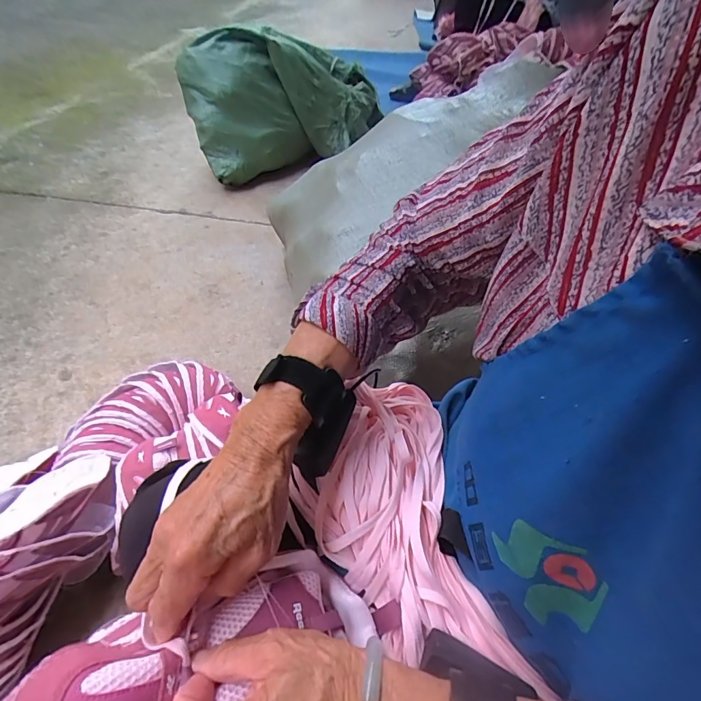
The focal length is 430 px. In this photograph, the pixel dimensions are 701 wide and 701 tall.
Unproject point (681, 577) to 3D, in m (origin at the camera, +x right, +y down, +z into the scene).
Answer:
(0.131, 0.090, 0.169)

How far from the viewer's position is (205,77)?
4.618 feet

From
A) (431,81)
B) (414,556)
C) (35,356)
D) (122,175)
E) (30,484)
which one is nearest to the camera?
(414,556)

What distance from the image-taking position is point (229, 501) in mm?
253

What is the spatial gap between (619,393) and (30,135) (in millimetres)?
2432

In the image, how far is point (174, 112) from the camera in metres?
2.141

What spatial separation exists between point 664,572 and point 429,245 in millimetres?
225

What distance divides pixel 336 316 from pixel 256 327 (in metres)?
0.823

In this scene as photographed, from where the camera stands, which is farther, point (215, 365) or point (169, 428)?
point (215, 365)

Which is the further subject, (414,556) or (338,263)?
(338,263)

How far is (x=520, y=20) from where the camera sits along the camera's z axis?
1.704 meters

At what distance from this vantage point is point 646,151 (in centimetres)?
18.5

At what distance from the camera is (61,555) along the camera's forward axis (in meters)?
0.563

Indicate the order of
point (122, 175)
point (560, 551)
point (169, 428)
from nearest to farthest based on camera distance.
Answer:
point (560, 551) < point (169, 428) < point (122, 175)

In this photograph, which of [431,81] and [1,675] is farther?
[431,81]

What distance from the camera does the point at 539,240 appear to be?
235mm

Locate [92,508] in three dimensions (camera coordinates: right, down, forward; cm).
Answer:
(-40.2, 24.6, 66.6)

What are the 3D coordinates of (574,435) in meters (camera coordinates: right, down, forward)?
(0.112, 0.043, 0.213)

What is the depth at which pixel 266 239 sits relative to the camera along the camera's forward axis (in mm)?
1318

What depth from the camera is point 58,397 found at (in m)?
0.931

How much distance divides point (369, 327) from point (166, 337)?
870mm

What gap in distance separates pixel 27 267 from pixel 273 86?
3.144ft

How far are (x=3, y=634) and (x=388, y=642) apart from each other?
0.535 m
